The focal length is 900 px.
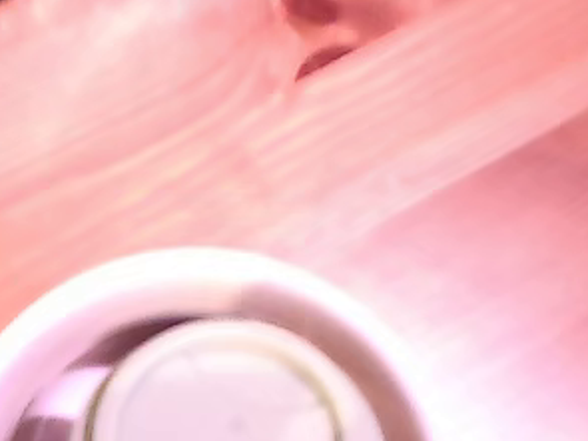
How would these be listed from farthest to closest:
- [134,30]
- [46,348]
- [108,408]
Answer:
1. [134,30]
2. [46,348]
3. [108,408]

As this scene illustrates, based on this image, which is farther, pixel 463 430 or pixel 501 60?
pixel 501 60

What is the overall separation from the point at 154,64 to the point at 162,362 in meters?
0.165

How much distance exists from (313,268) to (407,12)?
81 mm

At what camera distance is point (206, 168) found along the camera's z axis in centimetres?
24.9

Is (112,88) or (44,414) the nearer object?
(44,414)

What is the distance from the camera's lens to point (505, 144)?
10.35 inches

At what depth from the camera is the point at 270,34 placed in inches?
10.38

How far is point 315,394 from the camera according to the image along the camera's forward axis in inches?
4.09

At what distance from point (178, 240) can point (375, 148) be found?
6.1 centimetres

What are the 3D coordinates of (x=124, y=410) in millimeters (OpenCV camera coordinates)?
(-19, 21, 100)

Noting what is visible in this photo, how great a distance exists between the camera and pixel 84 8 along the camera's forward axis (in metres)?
0.258

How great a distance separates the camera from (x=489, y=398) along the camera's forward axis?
24.0cm

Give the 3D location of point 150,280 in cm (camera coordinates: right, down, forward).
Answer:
(-2.3, 1.0, 14.6)

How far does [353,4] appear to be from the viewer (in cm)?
27.0

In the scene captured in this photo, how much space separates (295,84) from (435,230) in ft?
0.184

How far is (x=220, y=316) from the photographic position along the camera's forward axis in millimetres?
150

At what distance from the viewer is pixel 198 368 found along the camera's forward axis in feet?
0.343

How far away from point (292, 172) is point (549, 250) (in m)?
0.072

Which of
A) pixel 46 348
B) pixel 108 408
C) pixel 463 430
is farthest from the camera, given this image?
pixel 463 430

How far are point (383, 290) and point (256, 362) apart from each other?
0.142 metres

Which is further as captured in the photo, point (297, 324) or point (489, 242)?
point (489, 242)

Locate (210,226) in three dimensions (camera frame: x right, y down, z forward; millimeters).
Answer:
(-22, 2, 244)
